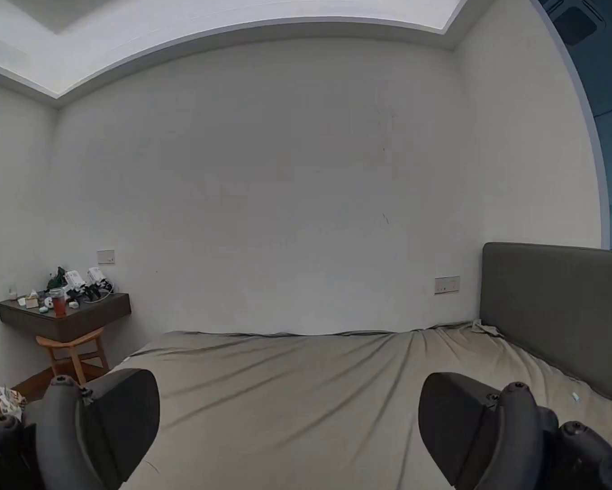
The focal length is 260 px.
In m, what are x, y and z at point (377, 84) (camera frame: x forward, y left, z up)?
(1.337, -0.446, 0.975)

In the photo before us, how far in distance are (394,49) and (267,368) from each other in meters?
2.010

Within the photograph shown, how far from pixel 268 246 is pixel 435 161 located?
3.596 feet

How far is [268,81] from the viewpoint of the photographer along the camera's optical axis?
52.83 inches

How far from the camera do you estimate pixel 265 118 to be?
1.353 meters

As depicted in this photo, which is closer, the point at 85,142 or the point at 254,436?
the point at 254,436

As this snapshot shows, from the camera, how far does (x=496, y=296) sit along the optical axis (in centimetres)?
118.6

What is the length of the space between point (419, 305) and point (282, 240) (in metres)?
0.881

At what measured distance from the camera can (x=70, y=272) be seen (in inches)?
42.85

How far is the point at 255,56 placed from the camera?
1332 millimetres

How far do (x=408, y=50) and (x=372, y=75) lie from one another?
391 millimetres

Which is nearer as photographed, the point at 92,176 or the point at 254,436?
the point at 254,436

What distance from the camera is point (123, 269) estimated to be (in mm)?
1402

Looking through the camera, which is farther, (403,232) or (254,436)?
(403,232)

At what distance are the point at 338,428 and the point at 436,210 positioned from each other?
1231 millimetres

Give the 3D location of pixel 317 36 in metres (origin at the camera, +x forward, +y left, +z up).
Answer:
(1.312, -0.094, 1.358)

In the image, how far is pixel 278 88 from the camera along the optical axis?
52.91 inches

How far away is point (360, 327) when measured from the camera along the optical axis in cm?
139.5

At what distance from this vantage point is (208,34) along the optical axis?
1175 millimetres

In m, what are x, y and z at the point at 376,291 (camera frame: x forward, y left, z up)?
(1.386, -0.395, -0.260)

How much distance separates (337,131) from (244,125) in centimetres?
53.8
